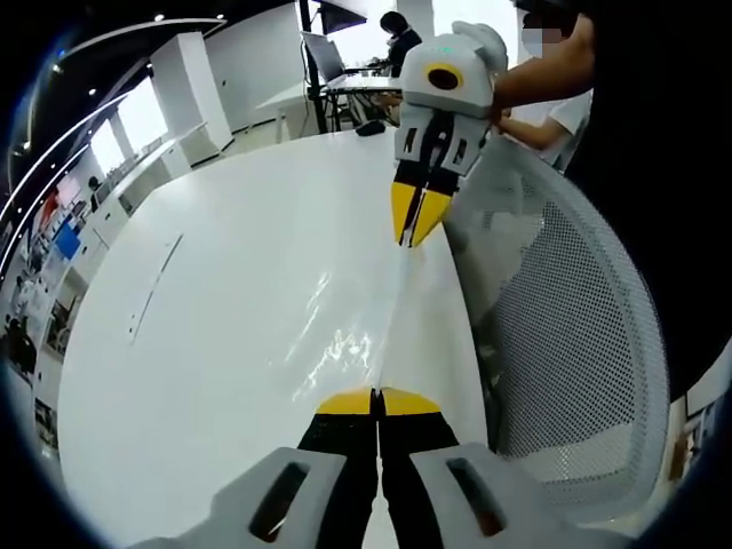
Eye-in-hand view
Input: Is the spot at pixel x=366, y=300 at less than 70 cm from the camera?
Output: yes
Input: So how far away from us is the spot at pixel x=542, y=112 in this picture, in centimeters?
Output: 58.0 cm
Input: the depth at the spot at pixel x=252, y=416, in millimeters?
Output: 214 mm
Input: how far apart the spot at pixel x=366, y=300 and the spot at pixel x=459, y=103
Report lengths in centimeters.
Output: 23.7 cm
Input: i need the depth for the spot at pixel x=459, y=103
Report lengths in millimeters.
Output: 147 mm
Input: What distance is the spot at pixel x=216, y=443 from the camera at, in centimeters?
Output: 18.9 cm
